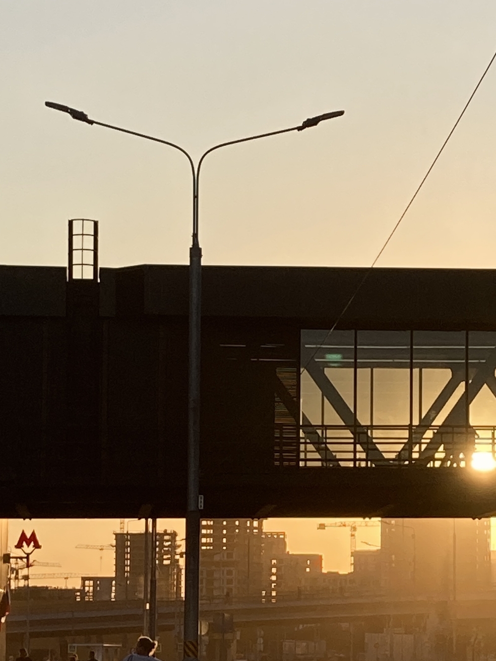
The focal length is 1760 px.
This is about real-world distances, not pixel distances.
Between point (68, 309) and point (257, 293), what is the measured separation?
12.2ft

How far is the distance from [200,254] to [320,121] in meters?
3.97

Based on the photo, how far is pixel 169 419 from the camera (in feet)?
116

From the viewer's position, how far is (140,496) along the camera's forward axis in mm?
36477

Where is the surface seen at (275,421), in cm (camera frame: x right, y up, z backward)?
(57, -187, -3616)

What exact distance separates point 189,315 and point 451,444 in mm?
7330

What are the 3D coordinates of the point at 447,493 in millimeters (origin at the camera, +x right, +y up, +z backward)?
(4020, -3288, -35259)

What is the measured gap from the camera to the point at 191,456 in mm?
29214

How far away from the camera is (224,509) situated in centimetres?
3955

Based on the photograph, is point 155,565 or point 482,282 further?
point 155,565

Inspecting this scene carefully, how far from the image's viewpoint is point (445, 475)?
113ft

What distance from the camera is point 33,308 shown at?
34.6 metres

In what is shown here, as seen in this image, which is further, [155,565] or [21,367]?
[155,565]

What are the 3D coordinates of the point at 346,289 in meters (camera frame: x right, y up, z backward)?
(1.92, 0.81, -34.47)

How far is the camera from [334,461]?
3635 centimetres

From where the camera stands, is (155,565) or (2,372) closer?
(2,372)

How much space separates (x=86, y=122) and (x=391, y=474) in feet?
29.6

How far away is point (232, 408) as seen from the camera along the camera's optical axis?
118 feet

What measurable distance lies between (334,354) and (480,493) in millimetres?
4132

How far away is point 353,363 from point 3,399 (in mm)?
7199

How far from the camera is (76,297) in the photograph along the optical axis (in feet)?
114
